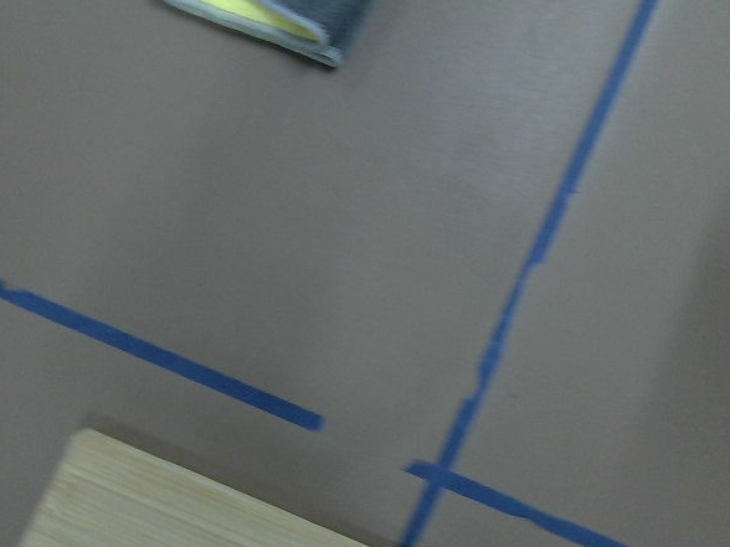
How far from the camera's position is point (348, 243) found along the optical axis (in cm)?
32.8

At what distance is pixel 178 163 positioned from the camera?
0.324 meters

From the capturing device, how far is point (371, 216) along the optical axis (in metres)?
0.329

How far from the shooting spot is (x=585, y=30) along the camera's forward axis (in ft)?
1.122

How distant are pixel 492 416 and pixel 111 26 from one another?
12.29 inches

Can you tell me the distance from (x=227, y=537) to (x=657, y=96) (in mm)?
348

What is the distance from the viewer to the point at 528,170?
1.100 ft

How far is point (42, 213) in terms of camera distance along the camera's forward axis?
319 mm

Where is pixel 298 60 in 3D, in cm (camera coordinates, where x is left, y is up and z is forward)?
(3.9, 12.4, 33.1)

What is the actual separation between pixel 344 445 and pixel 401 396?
0.138ft

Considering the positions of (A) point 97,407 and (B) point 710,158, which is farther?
(B) point 710,158

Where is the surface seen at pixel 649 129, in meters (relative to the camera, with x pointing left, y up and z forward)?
(-0.168, 0.085, 0.341)

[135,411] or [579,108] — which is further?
[579,108]

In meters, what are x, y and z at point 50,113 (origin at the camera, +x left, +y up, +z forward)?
(0.179, 0.091, 0.321)

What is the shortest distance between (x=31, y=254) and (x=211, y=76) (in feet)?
0.469

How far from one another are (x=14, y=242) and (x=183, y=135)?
4.38 inches

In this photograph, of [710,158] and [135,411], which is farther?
[710,158]

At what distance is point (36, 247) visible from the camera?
31.8 centimetres

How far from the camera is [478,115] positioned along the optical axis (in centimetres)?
33.5

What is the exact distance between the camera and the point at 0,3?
1.056 feet

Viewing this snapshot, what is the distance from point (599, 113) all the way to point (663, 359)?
0.148 m
